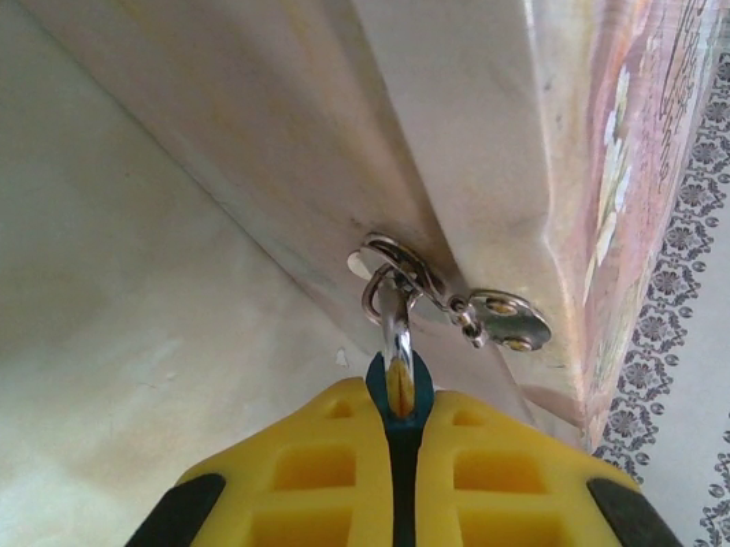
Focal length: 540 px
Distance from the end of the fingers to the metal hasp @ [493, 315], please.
Around 2.5 centimetres to the metal hasp @ [493, 315].
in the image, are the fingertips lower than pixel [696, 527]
No.
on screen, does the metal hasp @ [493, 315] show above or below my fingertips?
In the image, the metal hasp @ [493, 315] is above the fingertips.
